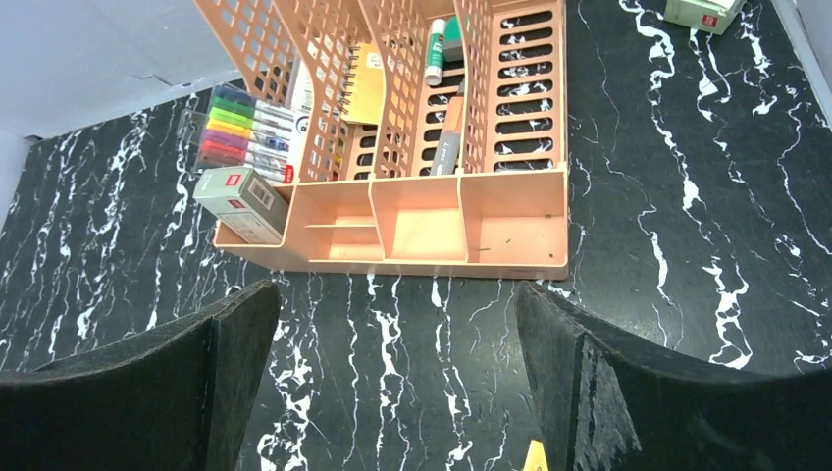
Along whichever side is longest, how long is the small grey box at (234, 193), in inches? Leave out the unit.
=> 3.5
depth from camera for the orange organiser at (383, 220)
In inches, please. Leave out the unit.
=> 15.5
